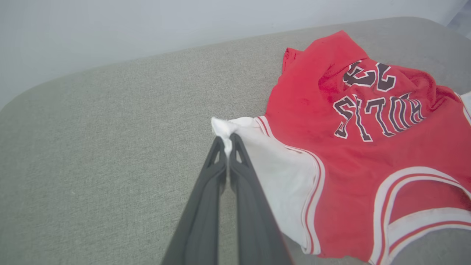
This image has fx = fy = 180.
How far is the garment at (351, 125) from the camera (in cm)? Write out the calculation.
Actual size ≈ 28.9 cm
Edges: (316, 40), (403, 247)
Size in pixels = √((403 - 316)² + (247 - 40)²) = 225 px
Distance = focal length × actual size / size in pixels = 180 × 28.9 / 225 = 23.1 cm
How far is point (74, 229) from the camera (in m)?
0.176
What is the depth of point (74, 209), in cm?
18.7
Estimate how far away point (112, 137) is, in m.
0.238
